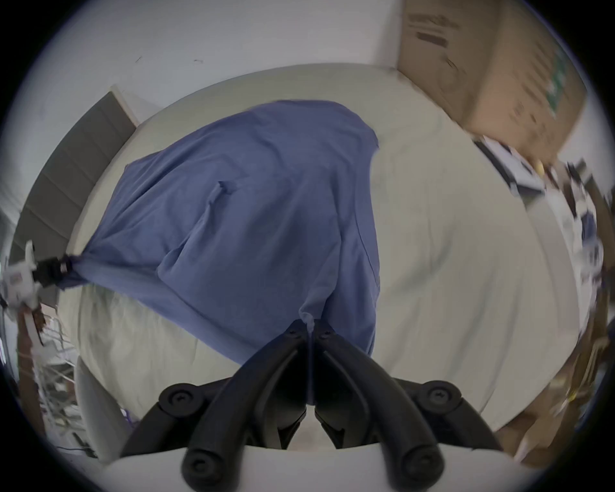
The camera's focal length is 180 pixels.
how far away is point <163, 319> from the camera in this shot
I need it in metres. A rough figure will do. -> I'd estimate 0.17 metres.
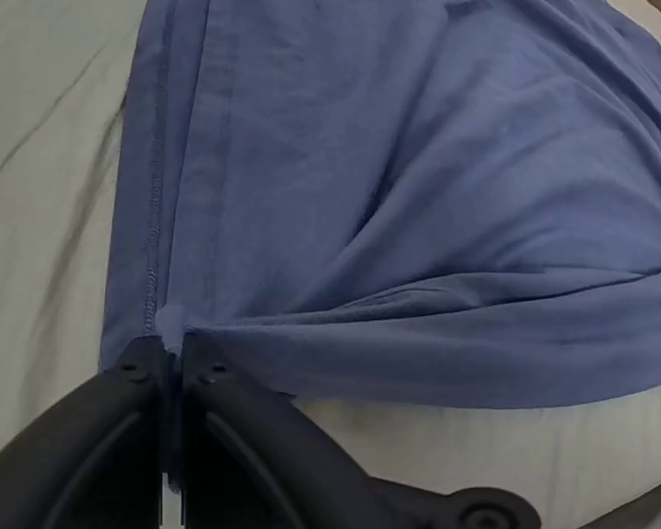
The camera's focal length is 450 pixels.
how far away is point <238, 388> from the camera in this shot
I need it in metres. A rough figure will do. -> I'd estimate 0.09 metres.
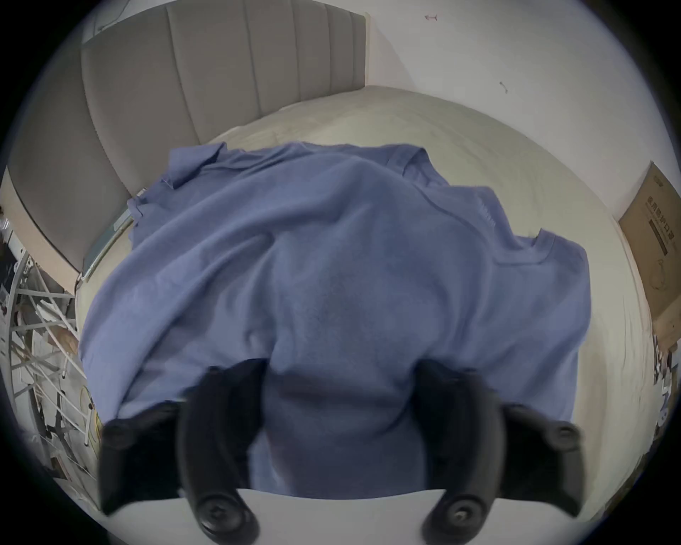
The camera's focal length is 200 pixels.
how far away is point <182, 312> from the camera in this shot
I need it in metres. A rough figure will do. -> I'd estimate 0.11 metres.
